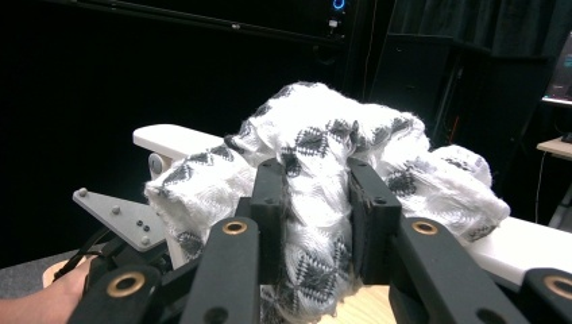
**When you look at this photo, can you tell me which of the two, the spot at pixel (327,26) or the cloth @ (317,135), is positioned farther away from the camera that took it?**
the spot at pixel (327,26)

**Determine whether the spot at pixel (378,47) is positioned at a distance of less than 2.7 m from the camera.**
yes

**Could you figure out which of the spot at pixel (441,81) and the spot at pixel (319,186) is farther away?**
the spot at pixel (441,81)

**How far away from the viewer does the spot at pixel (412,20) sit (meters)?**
2.389 m

